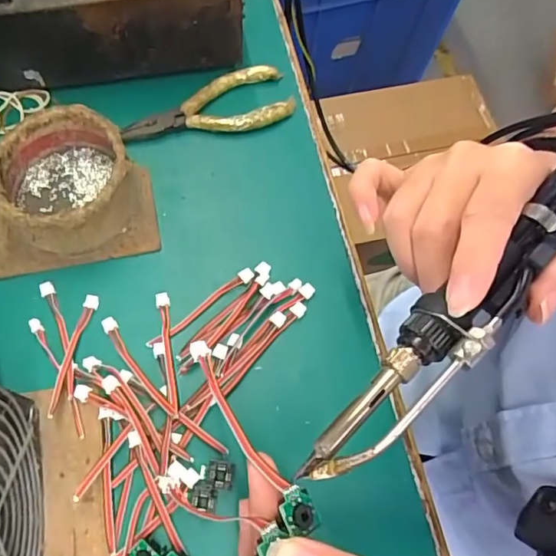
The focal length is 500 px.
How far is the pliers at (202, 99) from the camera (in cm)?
35.7
